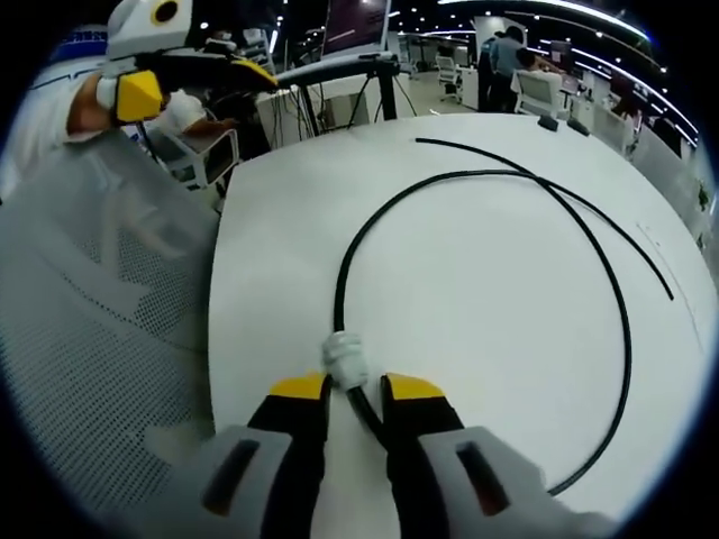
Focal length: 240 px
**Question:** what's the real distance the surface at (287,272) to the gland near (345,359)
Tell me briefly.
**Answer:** Estimated: 9.6 cm.

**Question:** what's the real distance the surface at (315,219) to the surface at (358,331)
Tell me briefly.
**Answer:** Estimated: 12.7 cm.

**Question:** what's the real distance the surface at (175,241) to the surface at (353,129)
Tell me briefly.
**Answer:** Estimated: 36.6 cm.

